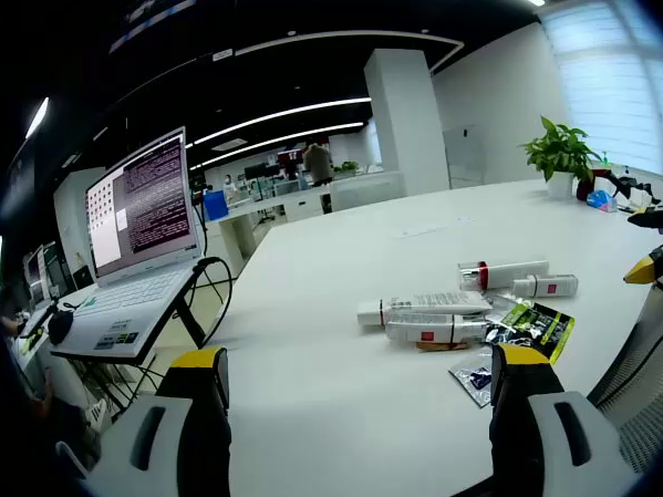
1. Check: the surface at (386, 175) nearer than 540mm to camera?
No
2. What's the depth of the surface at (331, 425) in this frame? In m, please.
0.179m
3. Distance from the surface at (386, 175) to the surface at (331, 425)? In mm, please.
1318mm
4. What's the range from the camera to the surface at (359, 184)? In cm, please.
132.8cm
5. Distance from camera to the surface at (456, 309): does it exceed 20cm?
Yes
